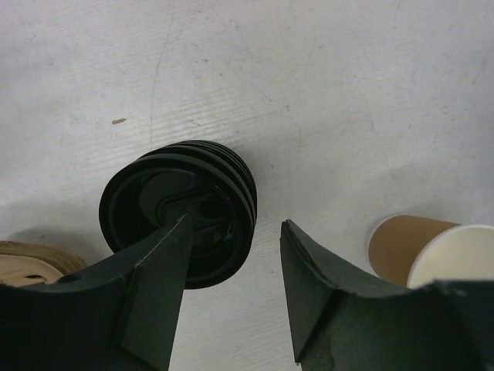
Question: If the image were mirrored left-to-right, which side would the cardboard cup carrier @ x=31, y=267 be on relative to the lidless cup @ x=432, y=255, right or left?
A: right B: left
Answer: A

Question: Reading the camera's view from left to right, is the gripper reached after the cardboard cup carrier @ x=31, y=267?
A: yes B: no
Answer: A

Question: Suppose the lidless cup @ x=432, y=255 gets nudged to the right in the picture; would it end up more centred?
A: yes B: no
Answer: B

